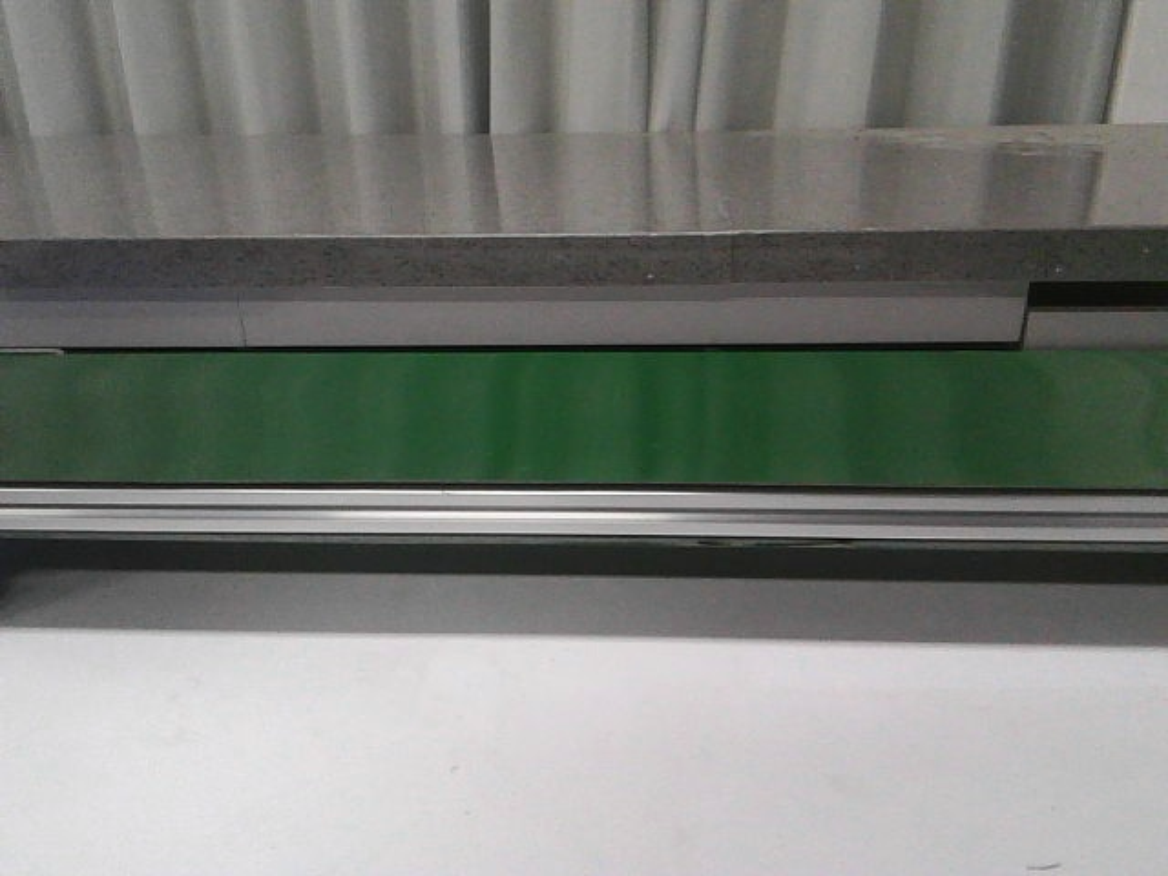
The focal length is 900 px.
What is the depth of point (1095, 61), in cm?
116.2
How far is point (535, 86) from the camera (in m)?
1.236
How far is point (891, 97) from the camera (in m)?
1.245
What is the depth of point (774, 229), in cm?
63.9
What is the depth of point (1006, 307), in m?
0.671
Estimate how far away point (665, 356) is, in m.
0.477
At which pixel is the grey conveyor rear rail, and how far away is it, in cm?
(805, 322), 68.0 cm
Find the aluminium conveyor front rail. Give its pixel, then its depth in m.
(515, 513), 0.366 m
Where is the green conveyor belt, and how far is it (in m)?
(984, 420), 0.403 m
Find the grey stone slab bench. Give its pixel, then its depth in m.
(1086, 201), 1.222 m
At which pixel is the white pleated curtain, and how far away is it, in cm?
(70, 68), 125.8 cm
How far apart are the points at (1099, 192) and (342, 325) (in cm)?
105.3
